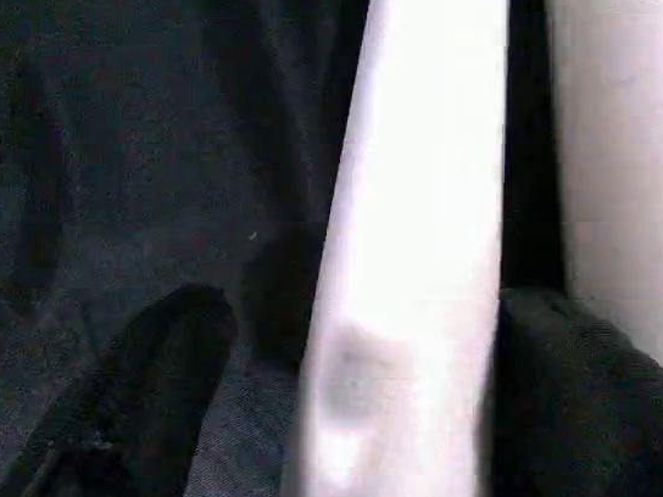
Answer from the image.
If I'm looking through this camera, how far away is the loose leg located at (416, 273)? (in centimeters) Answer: 8.6cm.
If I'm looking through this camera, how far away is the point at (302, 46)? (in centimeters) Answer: 15.7cm.
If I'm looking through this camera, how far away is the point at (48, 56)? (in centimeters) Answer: 16.6cm.
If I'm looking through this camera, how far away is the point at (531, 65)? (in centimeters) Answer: 13.7cm.
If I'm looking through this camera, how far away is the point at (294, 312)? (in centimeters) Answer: 13.3cm.
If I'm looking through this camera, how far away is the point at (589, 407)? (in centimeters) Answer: 6.5cm.
